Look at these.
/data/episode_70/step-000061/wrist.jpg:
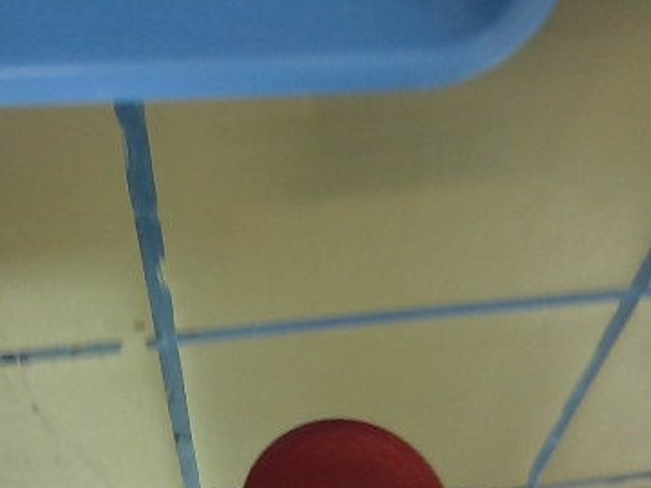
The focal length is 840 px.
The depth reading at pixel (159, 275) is 0.375 meters.
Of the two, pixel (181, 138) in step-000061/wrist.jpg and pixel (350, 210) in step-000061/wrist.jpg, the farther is pixel (350, 210) in step-000061/wrist.jpg.
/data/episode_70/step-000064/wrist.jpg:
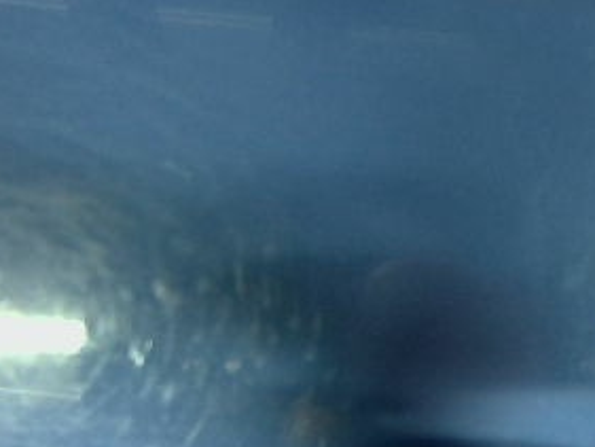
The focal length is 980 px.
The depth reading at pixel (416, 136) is 0.109 meters.
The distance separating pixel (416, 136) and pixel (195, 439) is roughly 0.069 meters.
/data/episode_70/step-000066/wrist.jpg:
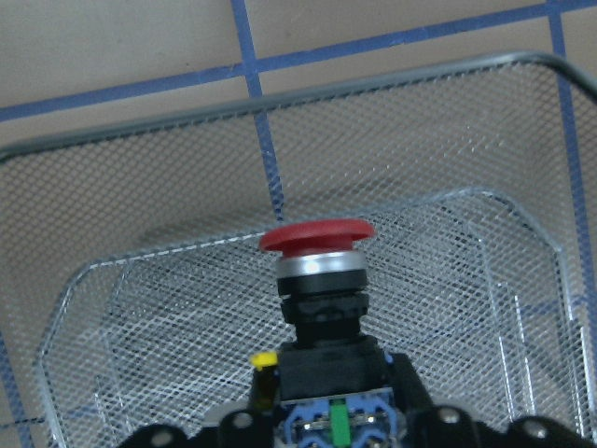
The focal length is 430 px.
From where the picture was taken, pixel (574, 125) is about 0.339 meters away.
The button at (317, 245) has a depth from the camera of 0.158 meters.
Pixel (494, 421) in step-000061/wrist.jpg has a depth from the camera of 0.545 meters.
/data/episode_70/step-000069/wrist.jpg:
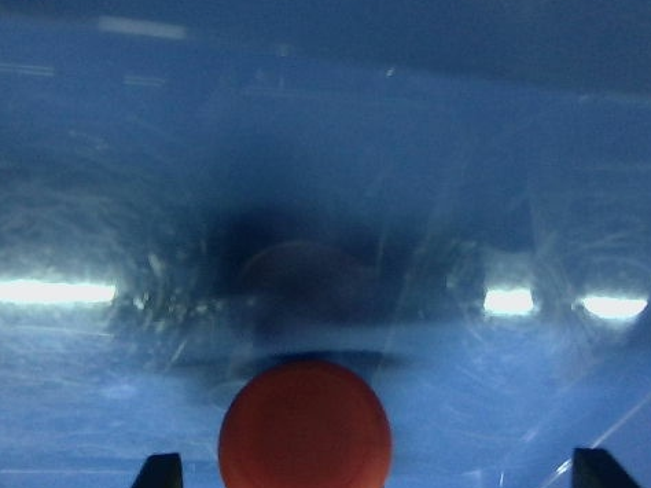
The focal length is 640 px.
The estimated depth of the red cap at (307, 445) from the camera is 0.136 meters.
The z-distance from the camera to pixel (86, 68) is 0.090 meters.
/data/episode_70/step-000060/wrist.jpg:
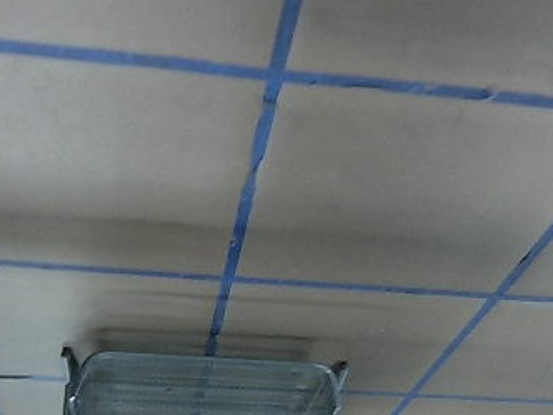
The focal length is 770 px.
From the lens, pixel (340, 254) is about 0.558 meters away.
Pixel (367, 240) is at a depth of 0.549 meters.
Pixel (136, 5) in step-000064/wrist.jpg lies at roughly 0.098 meters from the camera.
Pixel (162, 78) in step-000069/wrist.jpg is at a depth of 0.092 meters.
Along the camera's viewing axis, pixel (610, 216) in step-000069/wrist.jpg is 0.119 meters out.
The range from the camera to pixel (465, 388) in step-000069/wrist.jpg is 0.168 meters.
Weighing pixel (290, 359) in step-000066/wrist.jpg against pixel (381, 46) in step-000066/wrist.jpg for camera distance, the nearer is pixel (290, 359) in step-000066/wrist.jpg.
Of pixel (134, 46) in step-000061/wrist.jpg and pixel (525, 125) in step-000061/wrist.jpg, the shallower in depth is pixel (134, 46) in step-000061/wrist.jpg.
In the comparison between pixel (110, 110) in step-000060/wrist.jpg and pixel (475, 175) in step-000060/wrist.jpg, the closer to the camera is pixel (110, 110) in step-000060/wrist.jpg.
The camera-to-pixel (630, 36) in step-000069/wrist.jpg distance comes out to 0.090 meters.
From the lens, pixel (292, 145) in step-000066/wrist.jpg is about 0.330 meters away.
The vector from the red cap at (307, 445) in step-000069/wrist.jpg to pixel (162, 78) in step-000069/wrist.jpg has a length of 0.083 meters.
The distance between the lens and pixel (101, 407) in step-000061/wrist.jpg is 0.451 meters.
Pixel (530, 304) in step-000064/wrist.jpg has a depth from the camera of 0.131 meters.
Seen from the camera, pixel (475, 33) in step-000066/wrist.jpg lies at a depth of 0.329 meters.
